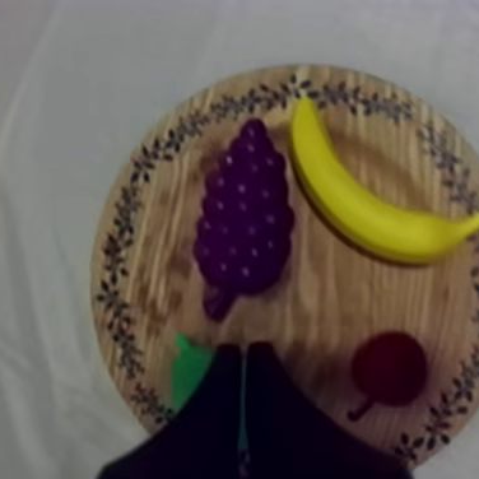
Please tell me how long the grapes at pixel (245, 229) is. I need it in centimetres. Reply in plain English. That's around 13.2 centimetres.
How much jaw opening does the grapes at pixel (245, 229) require? I need it in centimetres. Reply in plain English. 6.5 centimetres or so.
What distance separates the grapes at pixel (245, 229) from the board at pixel (333, 312)? I need it in centimetres. Reply in plain English. My estimate is 8.8 centimetres.
Let me know the depth of the grapes at pixel (245, 229). I need it in centimetres. Reply in plain English. Approximately 33.6 centimetres.
